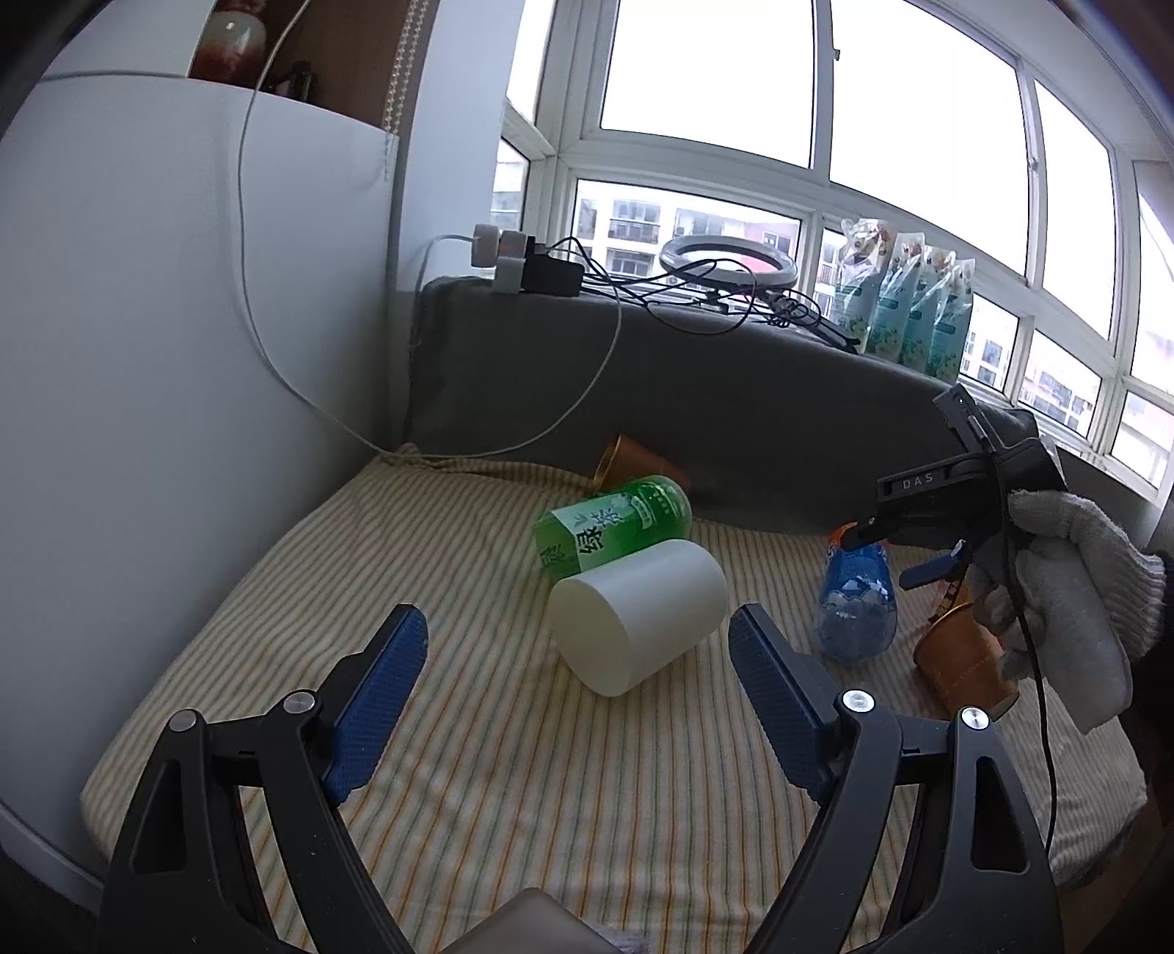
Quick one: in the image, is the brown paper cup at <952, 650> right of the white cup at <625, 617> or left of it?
right

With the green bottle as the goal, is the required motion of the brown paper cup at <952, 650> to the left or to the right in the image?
left

